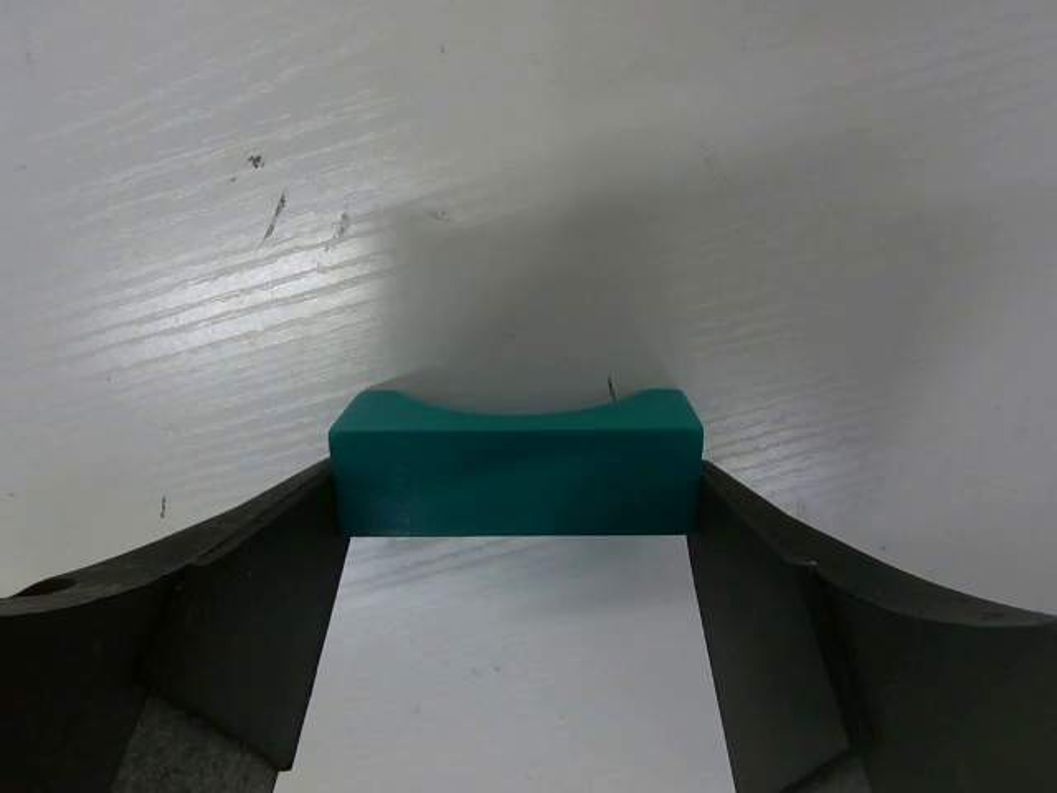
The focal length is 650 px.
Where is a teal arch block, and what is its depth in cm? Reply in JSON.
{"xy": [420, 470], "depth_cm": 13.2}
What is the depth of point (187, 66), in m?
0.13
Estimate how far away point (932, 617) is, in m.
0.06
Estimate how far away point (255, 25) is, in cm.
12.5
